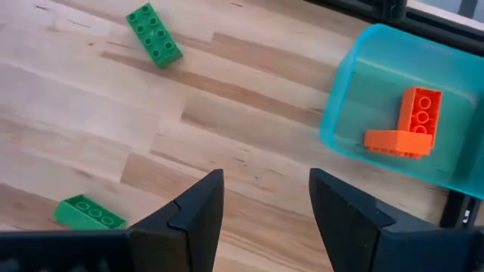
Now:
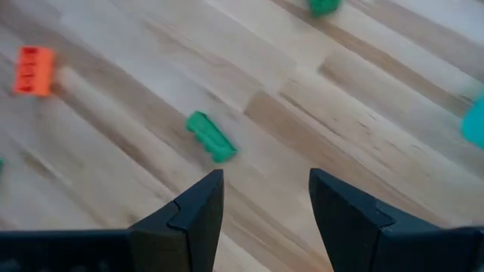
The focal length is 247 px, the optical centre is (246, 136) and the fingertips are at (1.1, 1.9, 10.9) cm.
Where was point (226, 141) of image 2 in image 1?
[112, 216]
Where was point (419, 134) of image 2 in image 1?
[289, 153]
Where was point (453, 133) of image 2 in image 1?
[316, 143]
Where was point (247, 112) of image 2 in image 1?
[124, 180]
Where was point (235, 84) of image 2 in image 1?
[104, 155]
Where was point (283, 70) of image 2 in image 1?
[149, 127]
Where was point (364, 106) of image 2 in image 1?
[235, 141]
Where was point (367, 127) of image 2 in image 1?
[243, 160]
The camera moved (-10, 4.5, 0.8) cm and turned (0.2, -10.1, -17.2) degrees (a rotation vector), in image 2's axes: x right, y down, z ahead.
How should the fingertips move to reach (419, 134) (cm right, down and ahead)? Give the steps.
Same point in image 1: (289, 153)
Lens distortion: small
Corrected for the turn = (289, 153) rotated by (-0.2, 10.1, 17.2) degrees = (328, 174)
Shift in x = 328 - 419 = -91 px
Pixels from centre = 328 - 246 = 82 px
Depth = (focal length * move right - pixels from centre * move ahead) / shift = (247 * (-10) - 82 * 0.8) / (-91) = (-2470 - 65.6) / (-91) = -2535.6 / (-91) = 27.9 cm
Right of the camera: about 19.8 cm
Down from the camera: about -0.2 cm
Offset = (right, down, depth) - fingertips = (19.8, -0.2, 27.9) - (1.1, 1.9, 10.9) = (18.7, -2.1, 17.0) cm
Between the fingers? no
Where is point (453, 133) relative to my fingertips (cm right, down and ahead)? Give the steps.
Same point in image 1: (316, 143)
Lens distortion: small
Corrected for the turn = (316, 143) rotated by (-0.2, 10.1, 17.2) degrees = (360, 173)
Shift in x = 360 - 453 = -93 px
Pixels from centre = 360 - 246 = 114 px
Depth = (focal length * move right - pixels from centre * move ahead) / shift = (247 * (-10) - 114 * 0.8) / (-93) = (-2470 - 91.2) / (-93) = -2561.2 / (-93) = 27.5 cm
Right of the camera: about 23.4 cm
Down from the camera: about -0.4 cm
Offset = (right, down, depth) - fingertips = (23.4, -0.4, 27.5) - (1.1, 1.9, 10.9) = (22.3, -2.3, 16.6) cm
Between the fingers? no
